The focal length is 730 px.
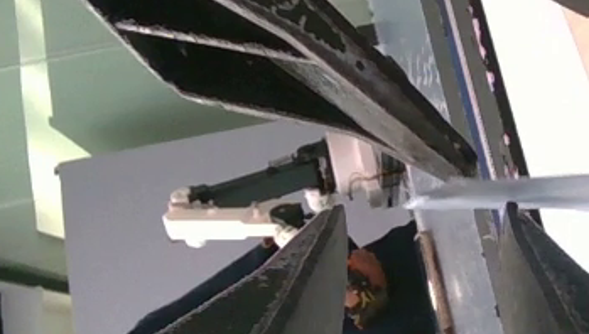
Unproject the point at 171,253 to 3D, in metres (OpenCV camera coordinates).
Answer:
(-0.329, 0.239, 2.123)

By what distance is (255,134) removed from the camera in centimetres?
220.7

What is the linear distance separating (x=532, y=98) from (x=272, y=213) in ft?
3.330

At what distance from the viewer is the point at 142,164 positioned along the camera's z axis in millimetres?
2255

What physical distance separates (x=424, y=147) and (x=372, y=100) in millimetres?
13

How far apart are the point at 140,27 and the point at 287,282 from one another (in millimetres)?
72

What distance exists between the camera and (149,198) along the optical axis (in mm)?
2208

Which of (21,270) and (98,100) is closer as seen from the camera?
(98,100)

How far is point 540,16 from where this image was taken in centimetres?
24.6

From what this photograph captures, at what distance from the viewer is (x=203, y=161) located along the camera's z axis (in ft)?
7.253

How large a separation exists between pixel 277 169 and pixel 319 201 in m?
0.094

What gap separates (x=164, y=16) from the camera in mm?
151

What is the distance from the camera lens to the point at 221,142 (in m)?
2.219

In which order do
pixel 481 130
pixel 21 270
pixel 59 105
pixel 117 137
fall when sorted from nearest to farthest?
pixel 481 130 → pixel 59 105 → pixel 117 137 → pixel 21 270

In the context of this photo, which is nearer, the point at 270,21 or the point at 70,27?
the point at 270,21

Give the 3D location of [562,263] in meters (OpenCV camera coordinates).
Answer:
(0.041, 0.015, 0.106)

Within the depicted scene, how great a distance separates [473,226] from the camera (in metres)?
0.461

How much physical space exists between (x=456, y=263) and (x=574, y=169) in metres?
0.343

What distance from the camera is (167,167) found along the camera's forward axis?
7.322ft

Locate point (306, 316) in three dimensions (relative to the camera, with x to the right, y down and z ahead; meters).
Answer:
(0.002, 0.020, 0.101)

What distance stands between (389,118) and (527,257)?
0.113 ft

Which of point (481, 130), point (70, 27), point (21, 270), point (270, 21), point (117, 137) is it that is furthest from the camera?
point (21, 270)

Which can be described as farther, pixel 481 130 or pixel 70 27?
pixel 70 27
